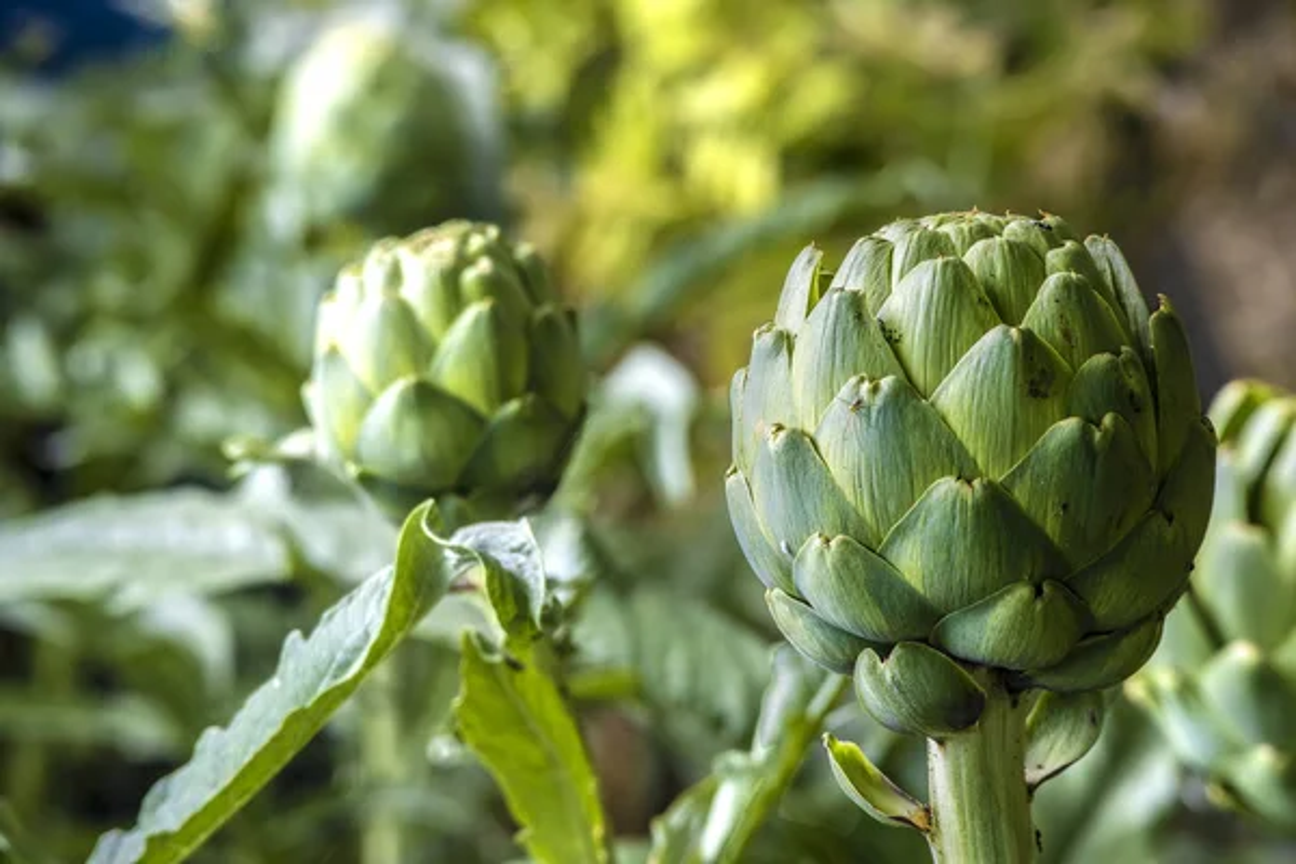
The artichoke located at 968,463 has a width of 9.5 cm.
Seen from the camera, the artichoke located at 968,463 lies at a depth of 45.1 cm.
